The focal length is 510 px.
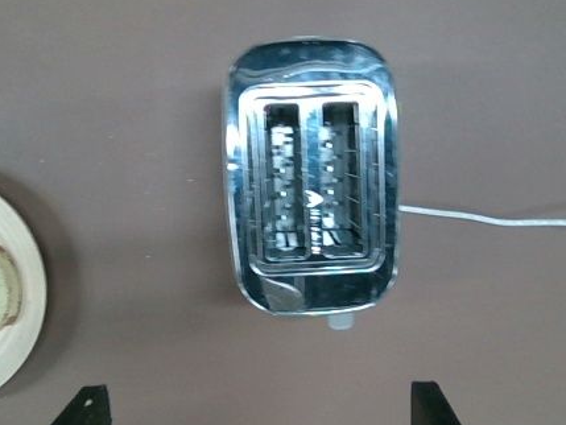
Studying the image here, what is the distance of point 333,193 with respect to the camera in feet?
1.806

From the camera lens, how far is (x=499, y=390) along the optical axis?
26.20 inches

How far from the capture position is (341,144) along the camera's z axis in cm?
54.3

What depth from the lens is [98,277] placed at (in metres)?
0.644

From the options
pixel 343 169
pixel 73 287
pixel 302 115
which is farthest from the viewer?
pixel 73 287

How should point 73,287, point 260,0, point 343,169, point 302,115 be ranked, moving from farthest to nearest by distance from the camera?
1. point 73,287
2. point 260,0
3. point 343,169
4. point 302,115

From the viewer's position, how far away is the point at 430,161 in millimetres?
629

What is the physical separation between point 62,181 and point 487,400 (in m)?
0.612

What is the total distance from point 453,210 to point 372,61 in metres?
0.271

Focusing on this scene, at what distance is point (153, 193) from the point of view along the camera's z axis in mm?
631

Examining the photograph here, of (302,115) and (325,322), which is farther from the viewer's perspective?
(325,322)

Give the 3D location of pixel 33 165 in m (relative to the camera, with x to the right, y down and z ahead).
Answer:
(-0.304, -0.057, 0.627)

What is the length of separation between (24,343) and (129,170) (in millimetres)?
242

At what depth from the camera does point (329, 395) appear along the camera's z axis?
66.4cm

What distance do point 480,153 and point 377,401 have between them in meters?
0.345

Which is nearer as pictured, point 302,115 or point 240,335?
point 302,115

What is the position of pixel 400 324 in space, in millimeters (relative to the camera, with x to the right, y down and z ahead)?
(151, 143, 653)

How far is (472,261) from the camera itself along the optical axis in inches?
25.37

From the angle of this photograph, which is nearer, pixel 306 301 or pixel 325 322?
pixel 306 301

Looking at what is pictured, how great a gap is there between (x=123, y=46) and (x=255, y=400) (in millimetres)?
471

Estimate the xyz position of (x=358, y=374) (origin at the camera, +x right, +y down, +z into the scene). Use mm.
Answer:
(98, 209, 661)

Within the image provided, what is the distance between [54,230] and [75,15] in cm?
26.1

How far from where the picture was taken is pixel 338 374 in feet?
2.168
